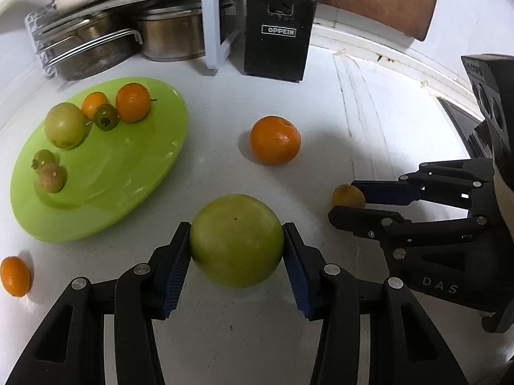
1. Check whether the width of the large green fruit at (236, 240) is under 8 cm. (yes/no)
Yes.
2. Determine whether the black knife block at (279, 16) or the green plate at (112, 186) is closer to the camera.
Should be the green plate.
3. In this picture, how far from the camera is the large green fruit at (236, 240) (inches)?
It's 3.6 in away.
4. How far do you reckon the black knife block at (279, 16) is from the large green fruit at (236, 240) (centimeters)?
About 25.2 cm, straight-line.
